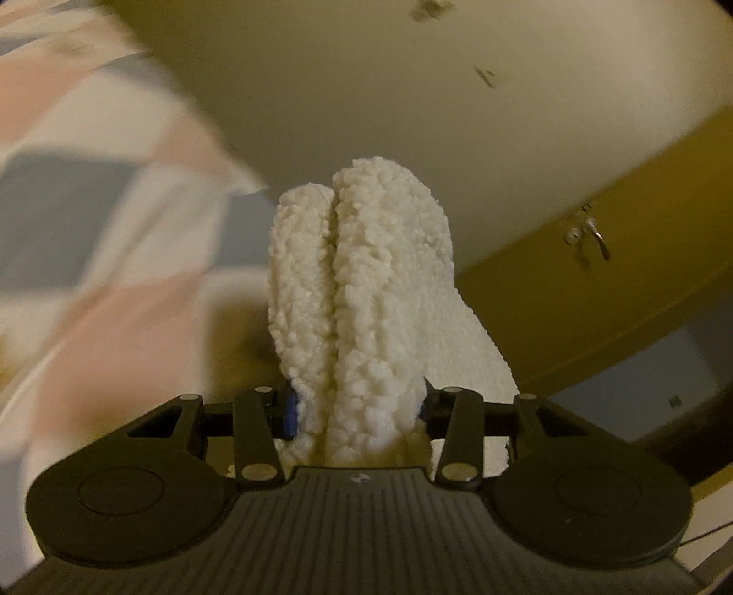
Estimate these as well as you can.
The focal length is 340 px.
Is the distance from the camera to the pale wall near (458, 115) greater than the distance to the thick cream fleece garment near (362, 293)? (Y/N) Y
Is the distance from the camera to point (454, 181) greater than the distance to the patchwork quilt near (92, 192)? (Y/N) Y
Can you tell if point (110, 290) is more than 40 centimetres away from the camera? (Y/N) N
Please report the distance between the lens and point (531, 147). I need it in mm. I'd say 1027 millimetres.
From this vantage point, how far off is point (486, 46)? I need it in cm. It's roughly 86.8 centimetres from the lens.
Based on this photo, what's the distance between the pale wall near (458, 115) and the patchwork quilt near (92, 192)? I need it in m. Around 1.121 metres.
